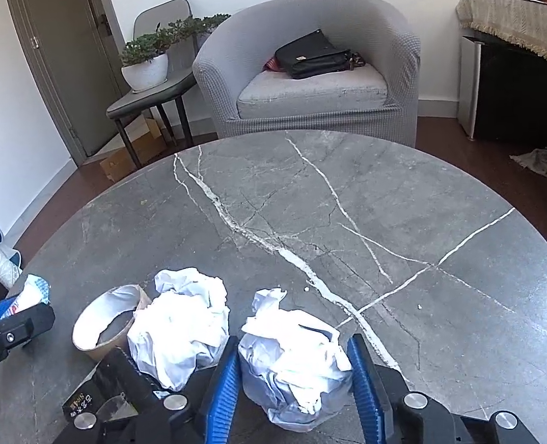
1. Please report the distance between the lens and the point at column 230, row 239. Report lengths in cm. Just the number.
21.5
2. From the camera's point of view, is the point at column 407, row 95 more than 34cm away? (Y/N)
Y.
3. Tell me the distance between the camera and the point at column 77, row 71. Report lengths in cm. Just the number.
190.0
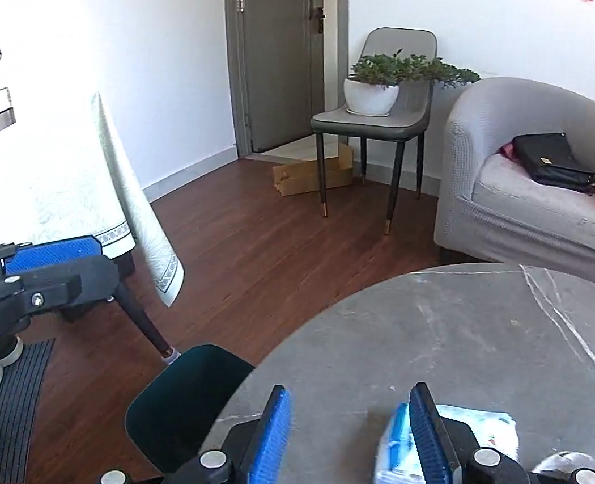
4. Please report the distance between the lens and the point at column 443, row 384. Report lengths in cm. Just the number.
19.6
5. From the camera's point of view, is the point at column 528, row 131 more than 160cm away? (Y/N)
N.
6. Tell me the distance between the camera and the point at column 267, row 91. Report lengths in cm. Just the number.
230.9
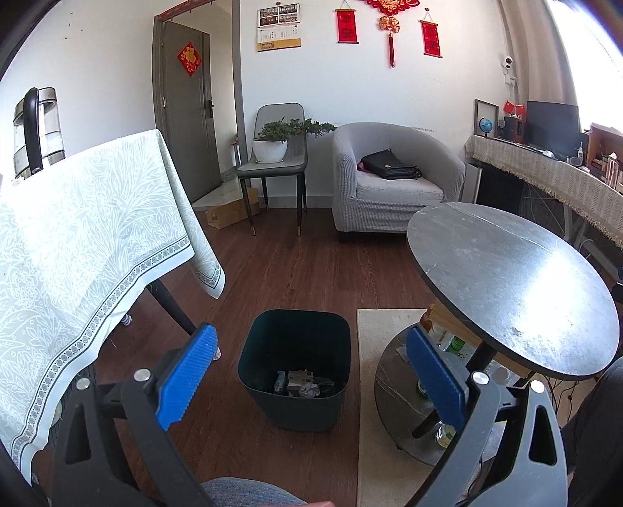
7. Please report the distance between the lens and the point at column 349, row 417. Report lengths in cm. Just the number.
55.7
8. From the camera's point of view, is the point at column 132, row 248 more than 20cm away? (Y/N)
Y.
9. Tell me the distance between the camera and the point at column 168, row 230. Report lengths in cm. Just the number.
41.0
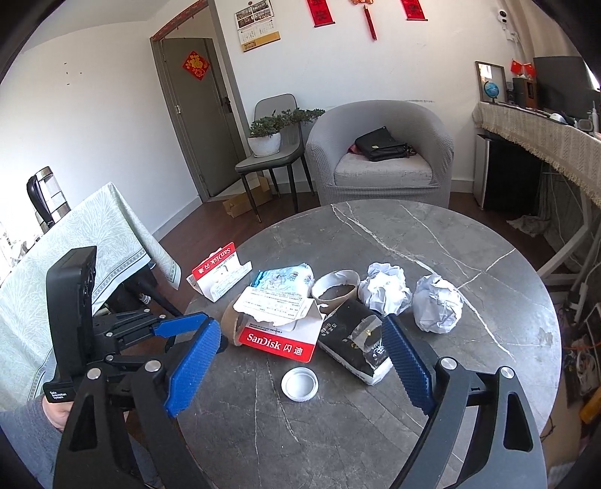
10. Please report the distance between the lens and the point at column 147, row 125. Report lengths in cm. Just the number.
154.2
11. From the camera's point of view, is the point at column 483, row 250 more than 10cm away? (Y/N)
Y.
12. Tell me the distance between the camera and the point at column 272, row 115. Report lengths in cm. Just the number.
136.0
